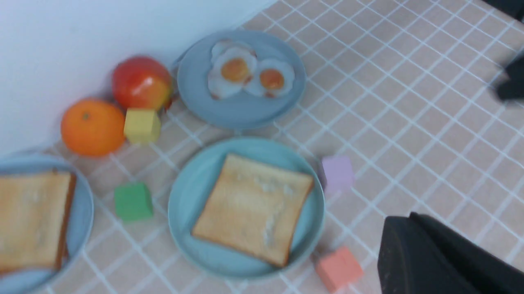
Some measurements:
Prompt: If this photo were rotated 180 degrees, which would then sit nearer the bottom edge, the green block located at <133, 203> or the orange located at <93, 119>?
Response: the orange

Prompt: Scrolling through this picture from its lower end, which of the yellow cube located at <142, 121> or the green block located at <133, 203> do you come across first?
Response: the green block

Prompt: Pushing the yellow cube located at <142, 121> from its left side in the image, would it travel toward the middle or the edge of the photo?
Response: the middle

